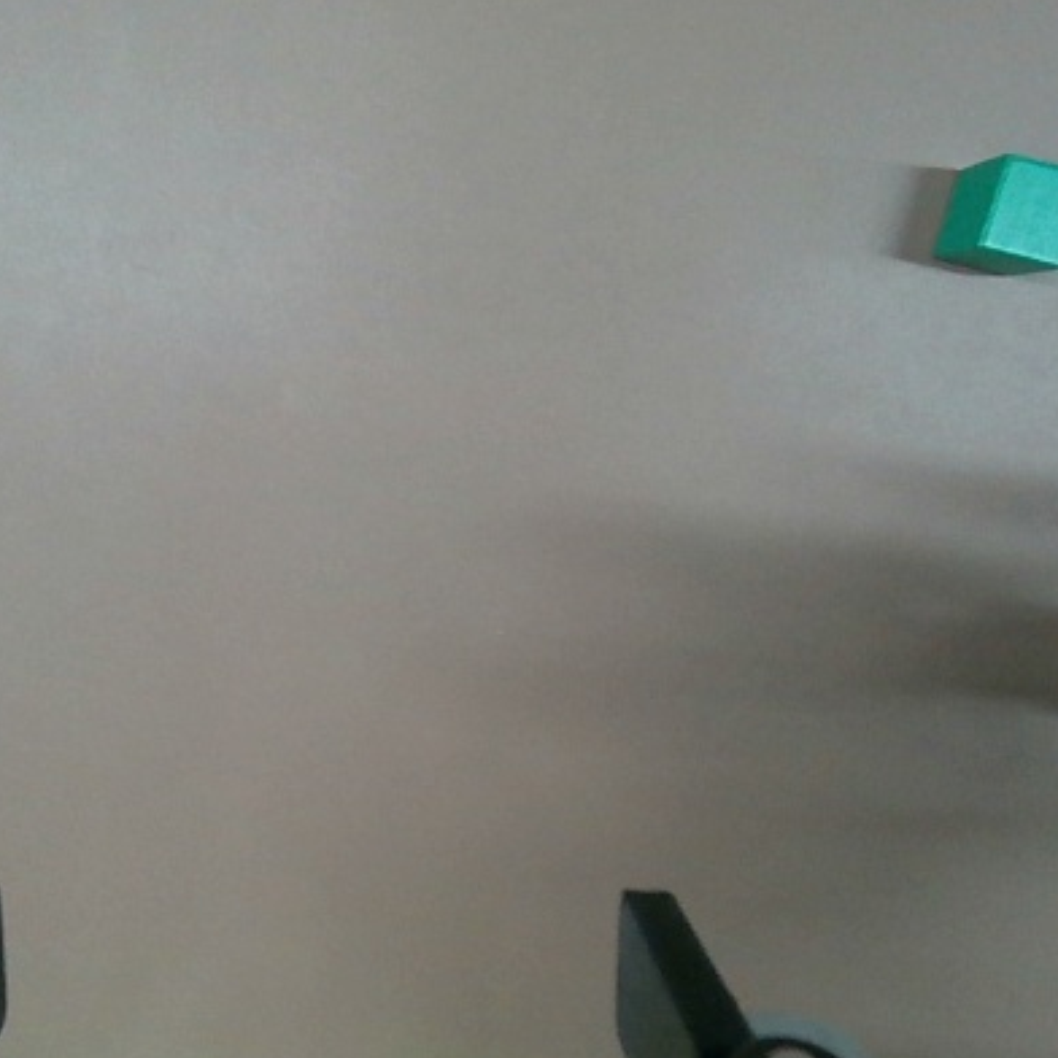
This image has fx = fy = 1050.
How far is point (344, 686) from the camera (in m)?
0.653
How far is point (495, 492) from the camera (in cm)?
62.7
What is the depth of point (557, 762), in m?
0.658
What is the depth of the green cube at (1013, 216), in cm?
52.9
